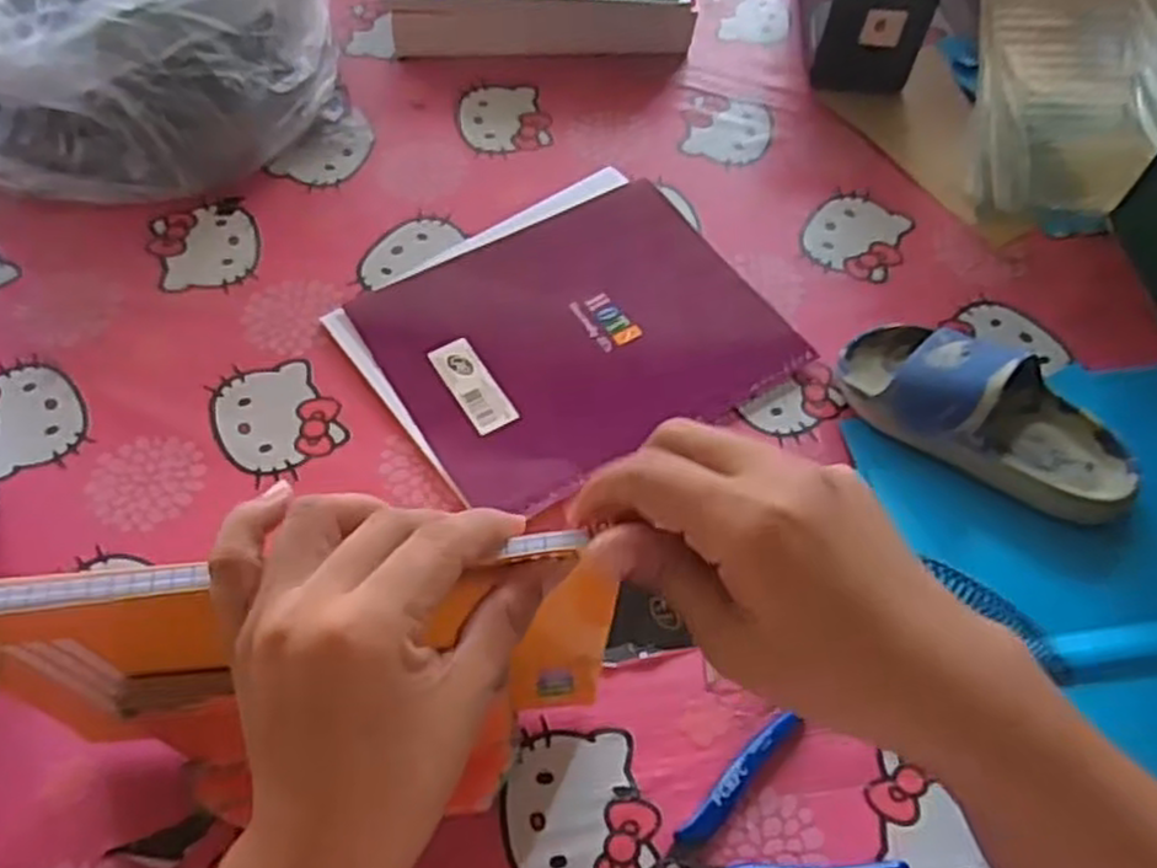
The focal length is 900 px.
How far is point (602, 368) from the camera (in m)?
0.597
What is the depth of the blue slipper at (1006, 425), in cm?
54.1
